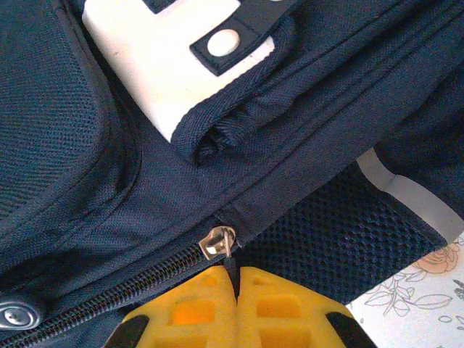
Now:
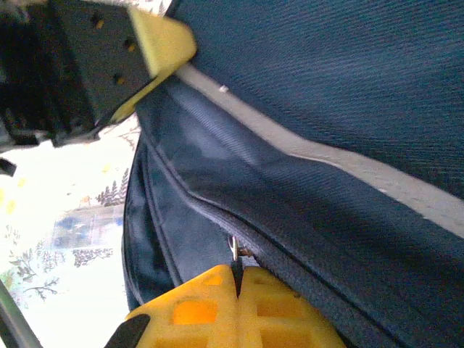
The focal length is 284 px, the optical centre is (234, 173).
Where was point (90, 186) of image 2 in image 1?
out of view
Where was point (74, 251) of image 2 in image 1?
out of view
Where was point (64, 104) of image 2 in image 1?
out of view
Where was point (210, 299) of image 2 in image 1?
on the gripper
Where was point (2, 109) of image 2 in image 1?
out of view
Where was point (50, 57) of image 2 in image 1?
out of view
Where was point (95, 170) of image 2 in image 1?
out of view
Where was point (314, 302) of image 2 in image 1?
on the gripper
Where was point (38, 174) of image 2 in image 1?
out of view
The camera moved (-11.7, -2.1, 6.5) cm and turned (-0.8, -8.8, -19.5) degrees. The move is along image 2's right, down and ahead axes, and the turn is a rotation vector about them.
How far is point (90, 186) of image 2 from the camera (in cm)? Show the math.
In image 1: out of view, so can't triangulate
Depth: about 33.5 cm
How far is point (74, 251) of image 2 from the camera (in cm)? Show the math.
In image 1: out of view, so can't triangulate
Depth: about 31.6 cm
